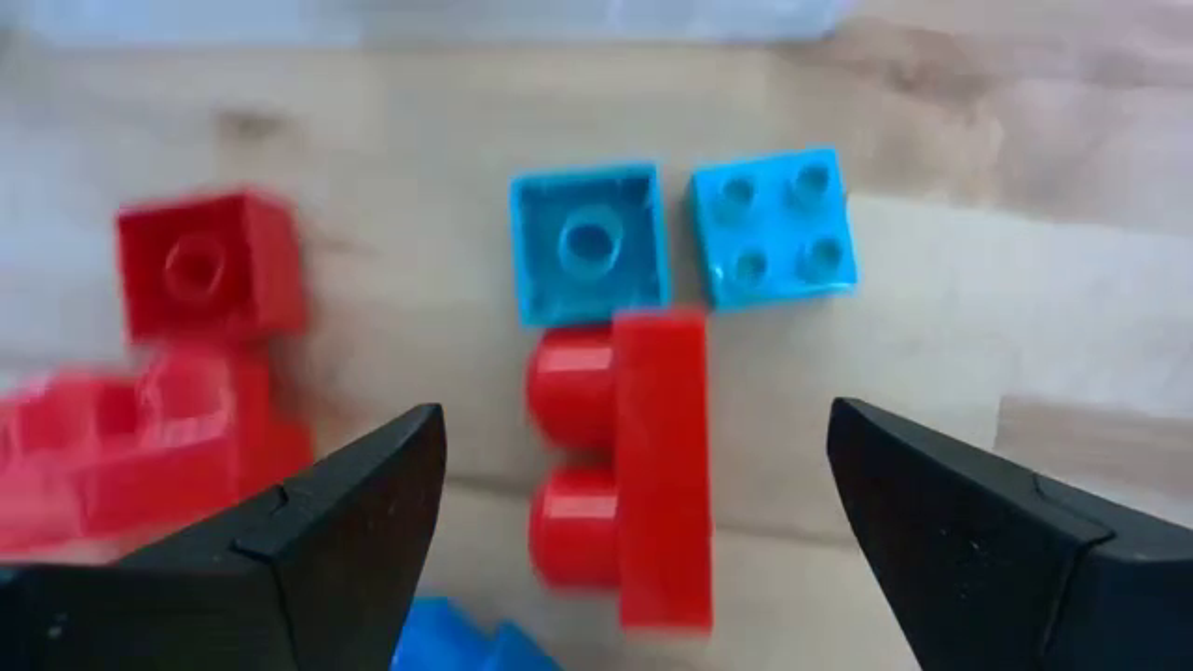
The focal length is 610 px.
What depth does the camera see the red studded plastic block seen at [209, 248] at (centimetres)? 13.5
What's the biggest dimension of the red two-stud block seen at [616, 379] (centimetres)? 6.0
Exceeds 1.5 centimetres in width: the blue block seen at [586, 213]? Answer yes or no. yes
